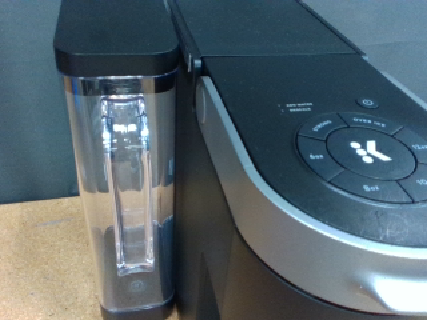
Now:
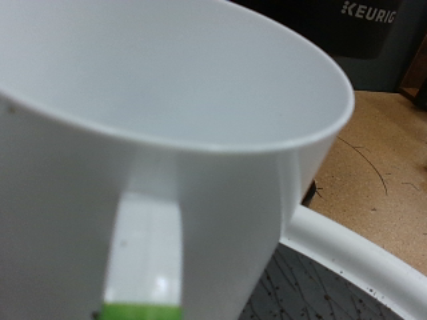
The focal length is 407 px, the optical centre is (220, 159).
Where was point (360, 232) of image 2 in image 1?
out of view
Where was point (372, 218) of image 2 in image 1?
out of view
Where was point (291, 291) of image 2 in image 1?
out of view
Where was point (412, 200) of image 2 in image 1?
out of view
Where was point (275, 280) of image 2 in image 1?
out of view
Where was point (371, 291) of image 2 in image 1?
out of view
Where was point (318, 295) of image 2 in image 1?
out of view
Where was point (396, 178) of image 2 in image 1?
out of view
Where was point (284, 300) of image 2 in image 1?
out of view
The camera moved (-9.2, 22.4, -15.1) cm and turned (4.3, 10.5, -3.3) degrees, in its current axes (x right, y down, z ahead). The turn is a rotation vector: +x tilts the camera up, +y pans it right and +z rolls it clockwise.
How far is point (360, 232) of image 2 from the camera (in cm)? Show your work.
In image 1: out of view, so can't triangulate
Estimated depth ≈ 48.4 cm
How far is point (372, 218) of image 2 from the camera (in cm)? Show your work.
In image 1: out of view, so can't triangulate
Estimated depth ≈ 51.6 cm
